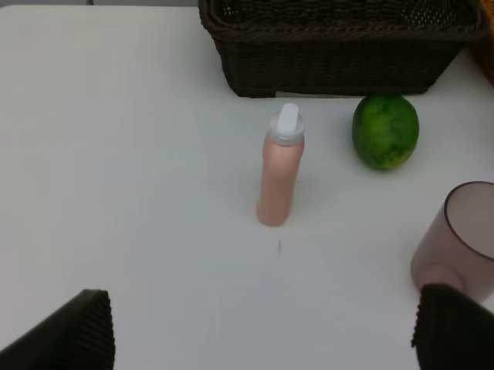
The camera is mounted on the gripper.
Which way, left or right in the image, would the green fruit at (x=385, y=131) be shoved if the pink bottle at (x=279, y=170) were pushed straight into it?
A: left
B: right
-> B
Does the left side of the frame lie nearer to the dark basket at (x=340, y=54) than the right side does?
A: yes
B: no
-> B
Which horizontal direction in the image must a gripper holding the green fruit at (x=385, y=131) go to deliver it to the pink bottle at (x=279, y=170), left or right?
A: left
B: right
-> A
